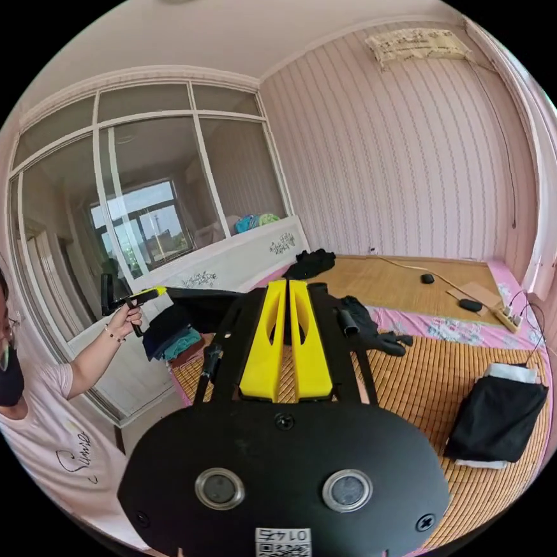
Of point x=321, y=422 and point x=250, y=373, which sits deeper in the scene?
Point x=250, y=373
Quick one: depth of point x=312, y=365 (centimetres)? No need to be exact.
7 cm
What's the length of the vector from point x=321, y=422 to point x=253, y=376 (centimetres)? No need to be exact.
3 cm
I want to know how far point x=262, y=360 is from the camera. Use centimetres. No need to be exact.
7 cm
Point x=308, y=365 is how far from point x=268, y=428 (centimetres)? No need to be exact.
3 cm
